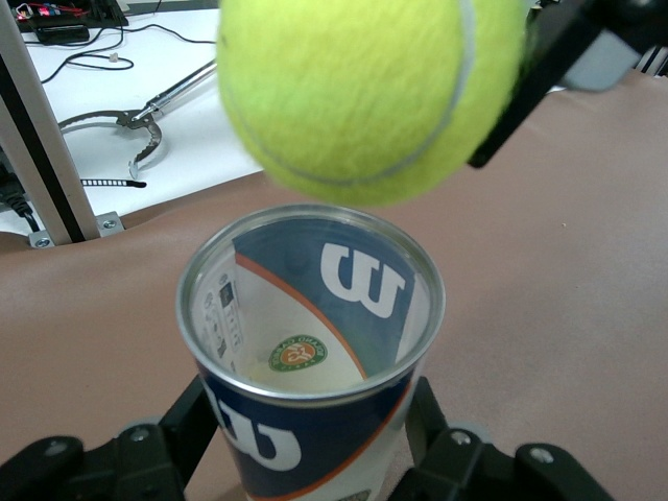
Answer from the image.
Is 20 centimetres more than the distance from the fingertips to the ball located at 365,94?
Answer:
Yep
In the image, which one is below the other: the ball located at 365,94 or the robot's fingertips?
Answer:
The robot's fingertips
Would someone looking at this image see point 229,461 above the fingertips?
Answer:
Nope
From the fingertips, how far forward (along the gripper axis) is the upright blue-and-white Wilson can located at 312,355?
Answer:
Approx. 0.7 inches
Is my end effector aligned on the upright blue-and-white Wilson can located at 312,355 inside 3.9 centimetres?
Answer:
Yep
